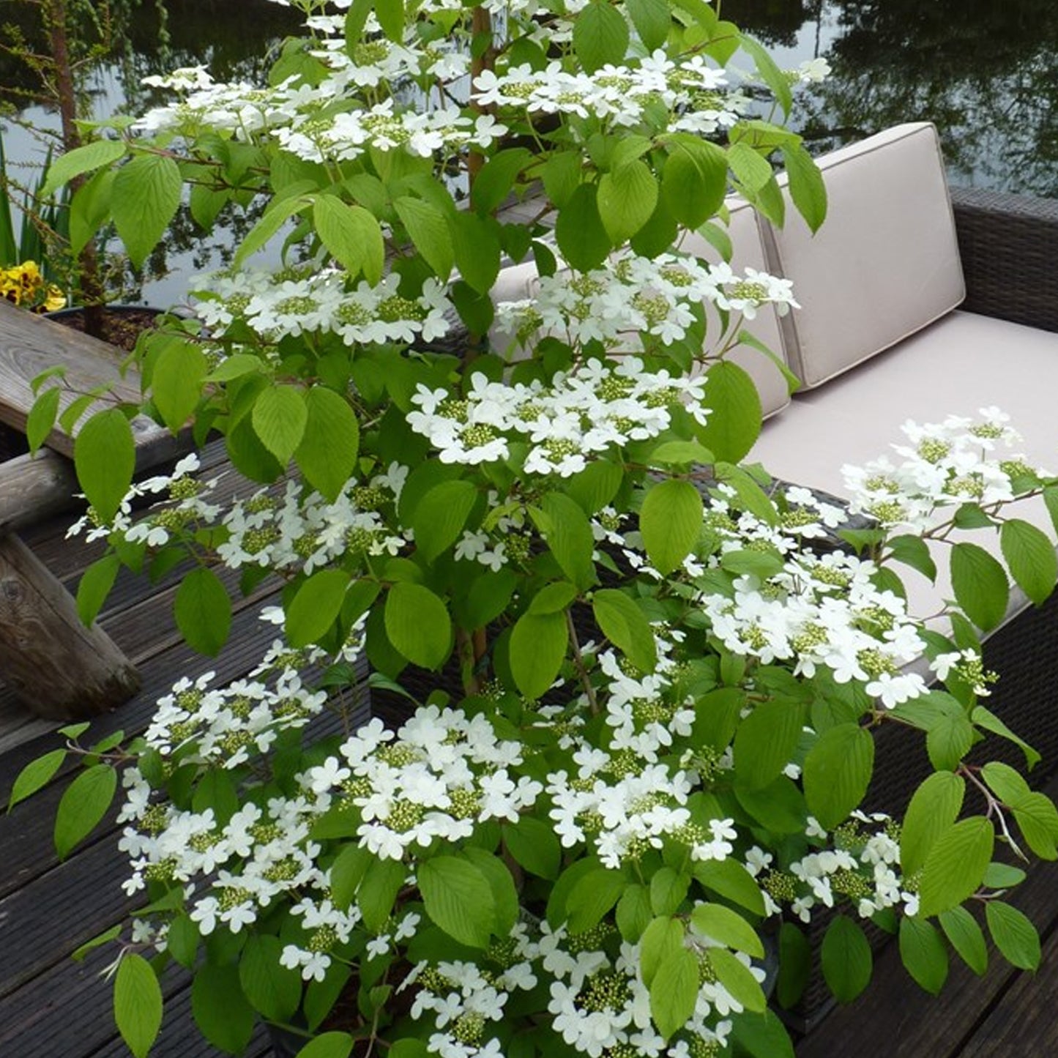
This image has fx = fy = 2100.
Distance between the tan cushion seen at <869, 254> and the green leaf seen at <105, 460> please 1.50 m
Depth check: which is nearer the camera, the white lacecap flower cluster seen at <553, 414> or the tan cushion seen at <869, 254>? the white lacecap flower cluster
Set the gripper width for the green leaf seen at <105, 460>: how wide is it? 0.05 m
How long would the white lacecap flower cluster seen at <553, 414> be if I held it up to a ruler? 0.23 m
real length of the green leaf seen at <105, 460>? 0.09 m
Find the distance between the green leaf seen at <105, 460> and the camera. 1.66 m
